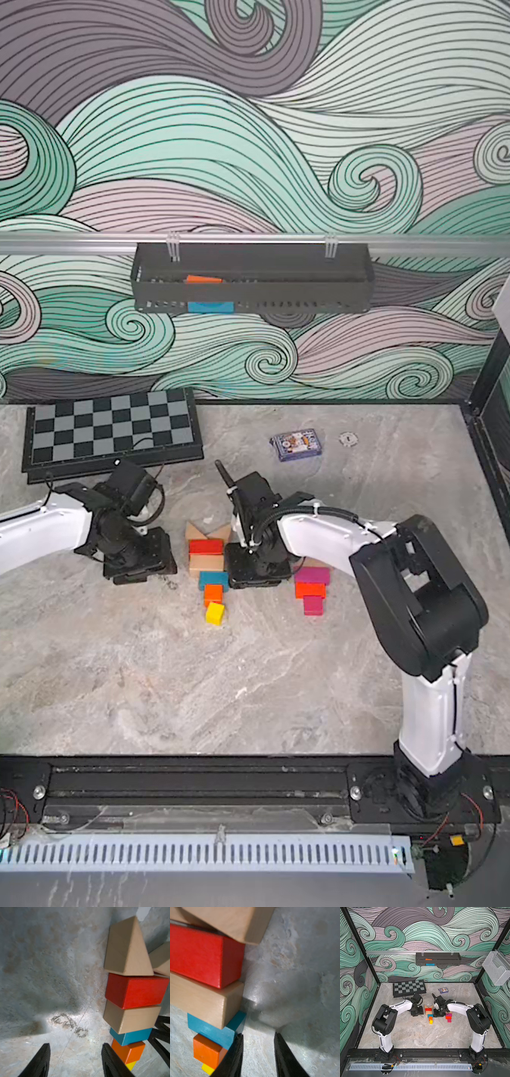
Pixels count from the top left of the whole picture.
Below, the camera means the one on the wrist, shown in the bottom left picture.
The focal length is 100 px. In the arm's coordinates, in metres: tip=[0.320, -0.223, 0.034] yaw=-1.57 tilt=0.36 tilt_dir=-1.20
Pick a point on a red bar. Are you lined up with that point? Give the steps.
Red bar: at (136, 991)
Where the gripper would land: (68, 1030)
Gap right in the image ≈ 0.062 m
Gap up in the image ≈ 0.050 m
Image right, in the arm's axes = (cos(yaw), sin(yaw)) = (cos(-1.57), sin(-1.57)) = (0.001, -1.000)
Image up, in the arm's axes = (-sin(yaw), cos(yaw)) = (1.000, 0.001)
Move = gap right · image right + gap up · image up = 0.062 · (0.001, -1.000) + 0.050 · (1.000, 0.001) = (0.050, -0.062) m
New position = tip + move = (0.320, -0.223) + (0.050, -0.062) = (0.370, -0.285) m
Distance to move = √(0.050² + (-0.062)²) = 0.080 m
Lined up (within 0.02 m)? 0.080 ≥ 0.02, so no
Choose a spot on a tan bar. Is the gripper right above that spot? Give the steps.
Tan bar: at (131, 1018)
Where the gripper would land: (68, 1030)
Gap right in the image ≈ 0.062 m
Gap up in the image ≈ 0.020 m
Image right, in the arm's axes = (cos(yaw), sin(yaw)) = (cos(-1.57), sin(-1.57)) = (0.001, -1.000)
Image up, in the arm's axes = (-sin(yaw), cos(yaw)) = (1.000, 0.001)
Move = gap right · image right + gap up · image up = 0.062 · (0.001, -1.000) + 0.020 · (1.000, 0.001) = (0.020, -0.062) m
New position = tip + move = (0.320, -0.223) + (0.020, -0.062) = (0.340, -0.285) m
Distance to move = √(0.020² + (-0.062)²) = 0.065 m
Lined up (within 0.02 m)? 0.065 ≥ 0.02, so no
